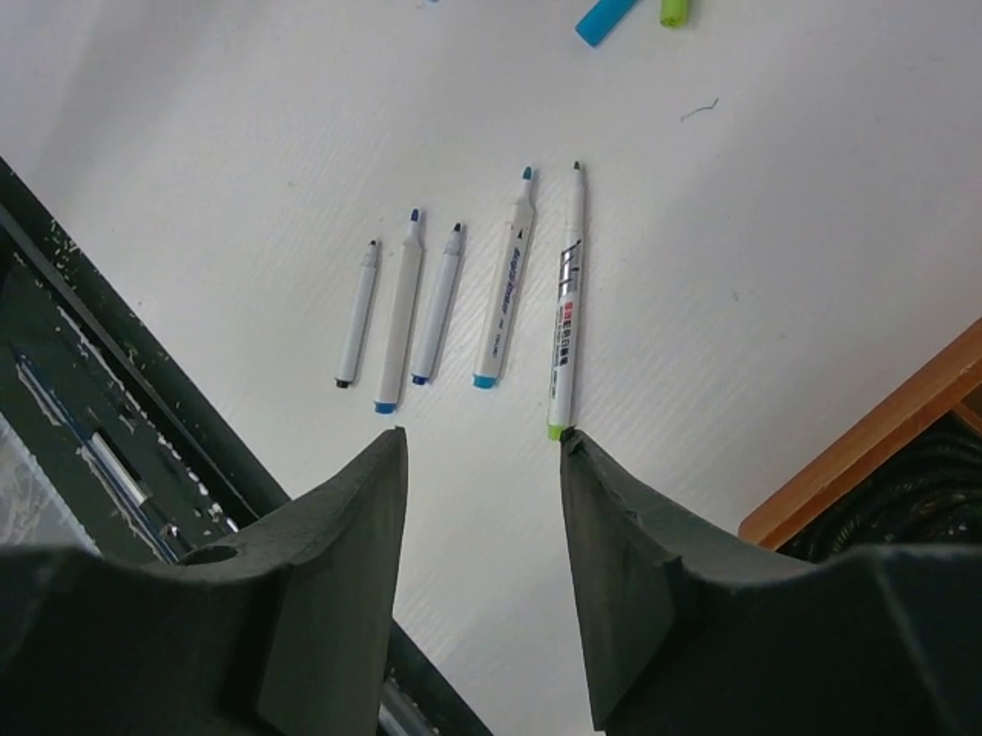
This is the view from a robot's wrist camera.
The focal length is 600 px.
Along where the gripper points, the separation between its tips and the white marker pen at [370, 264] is 173 mm.
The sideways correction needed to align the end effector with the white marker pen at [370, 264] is 64 mm left.
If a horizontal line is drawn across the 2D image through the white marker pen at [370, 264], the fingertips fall below it.
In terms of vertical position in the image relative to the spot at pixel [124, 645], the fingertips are further up.
